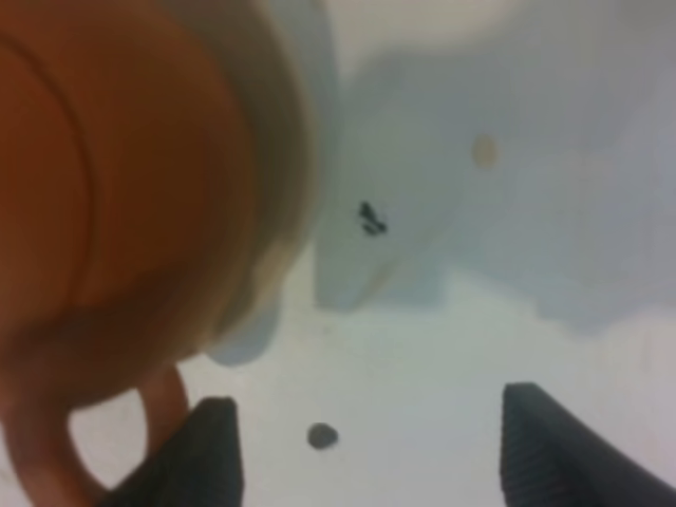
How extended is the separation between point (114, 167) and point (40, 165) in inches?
0.41

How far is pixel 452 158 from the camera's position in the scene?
152 mm

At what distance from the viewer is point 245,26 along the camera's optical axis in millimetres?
145

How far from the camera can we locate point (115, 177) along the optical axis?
101 mm

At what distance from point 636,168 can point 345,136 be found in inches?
2.63

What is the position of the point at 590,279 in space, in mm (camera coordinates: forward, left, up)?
(155, -60, -6)

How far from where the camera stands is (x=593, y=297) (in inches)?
6.15

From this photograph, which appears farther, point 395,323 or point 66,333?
point 395,323

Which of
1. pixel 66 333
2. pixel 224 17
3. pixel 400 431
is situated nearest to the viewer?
pixel 66 333

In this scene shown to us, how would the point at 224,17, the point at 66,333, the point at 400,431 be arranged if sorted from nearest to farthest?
the point at 66,333 → the point at 224,17 → the point at 400,431

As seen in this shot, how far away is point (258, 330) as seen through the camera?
0.17m

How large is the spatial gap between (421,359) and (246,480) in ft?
0.19

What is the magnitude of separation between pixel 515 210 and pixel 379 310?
0.134ft

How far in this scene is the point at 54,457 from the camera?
0.336ft

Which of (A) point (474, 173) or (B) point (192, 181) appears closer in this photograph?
(B) point (192, 181)

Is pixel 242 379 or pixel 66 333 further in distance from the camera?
pixel 242 379

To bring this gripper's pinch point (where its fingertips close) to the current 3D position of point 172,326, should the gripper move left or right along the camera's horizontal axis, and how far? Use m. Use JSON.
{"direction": "left", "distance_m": 0.032}

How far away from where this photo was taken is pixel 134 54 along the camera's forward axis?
103 mm

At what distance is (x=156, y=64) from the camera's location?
105mm

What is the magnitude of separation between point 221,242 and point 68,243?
2.6cm

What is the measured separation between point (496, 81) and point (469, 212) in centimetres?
3.0

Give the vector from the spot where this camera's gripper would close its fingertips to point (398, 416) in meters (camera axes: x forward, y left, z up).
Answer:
(0.048, -0.013, -0.012)

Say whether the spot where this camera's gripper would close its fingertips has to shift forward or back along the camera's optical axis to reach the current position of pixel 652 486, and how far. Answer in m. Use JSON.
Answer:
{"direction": "back", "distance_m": 0.026}

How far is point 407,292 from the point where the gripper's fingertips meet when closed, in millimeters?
47

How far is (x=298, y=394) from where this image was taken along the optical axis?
0.17 m

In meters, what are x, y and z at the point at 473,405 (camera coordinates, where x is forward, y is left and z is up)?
(0.166, -0.034, -0.038)

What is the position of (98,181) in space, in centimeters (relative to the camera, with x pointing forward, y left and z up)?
(10.0, 3.7, 1.1)
